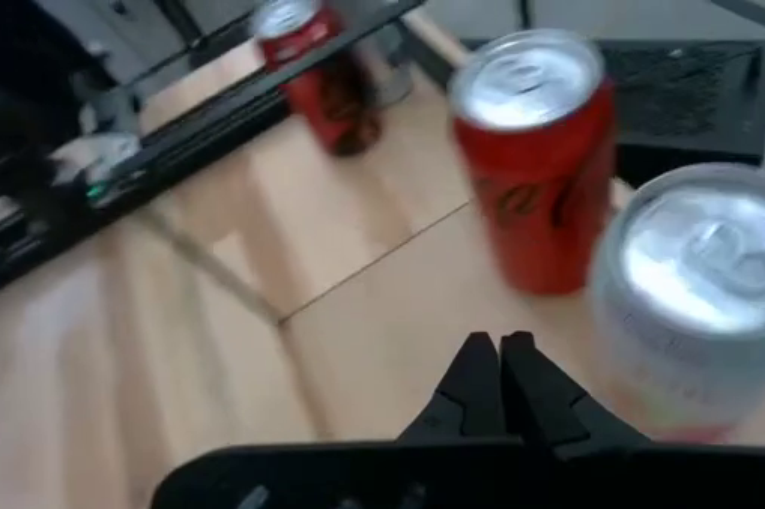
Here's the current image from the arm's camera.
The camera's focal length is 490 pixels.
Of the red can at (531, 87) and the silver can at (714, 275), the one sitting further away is the red can.
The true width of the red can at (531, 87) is 5.9cm.
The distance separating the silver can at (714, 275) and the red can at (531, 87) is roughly 9.6cm.
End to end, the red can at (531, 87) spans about 12.8cm.
